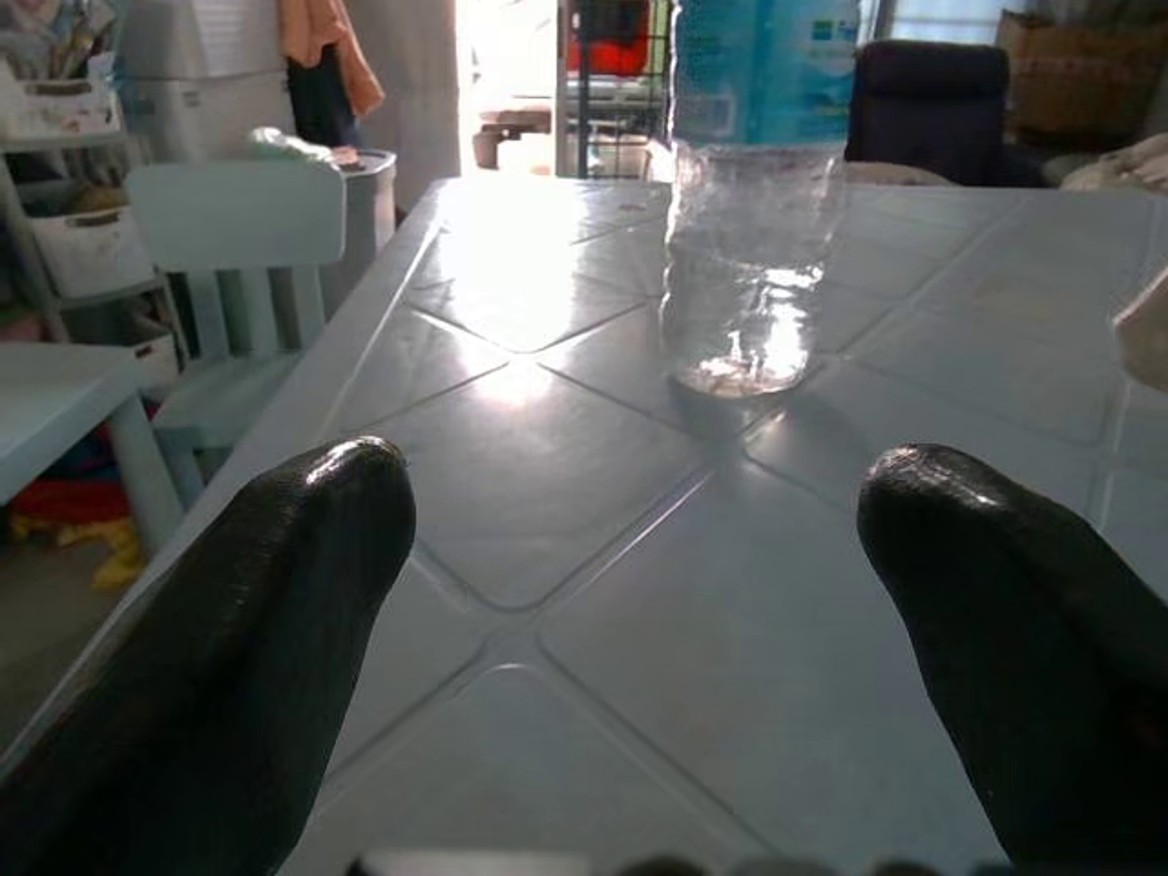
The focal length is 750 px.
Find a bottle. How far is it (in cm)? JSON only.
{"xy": [763, 68], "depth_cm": 24.8}
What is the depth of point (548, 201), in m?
0.639
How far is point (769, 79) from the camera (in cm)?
24.9
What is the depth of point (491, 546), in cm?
21.3
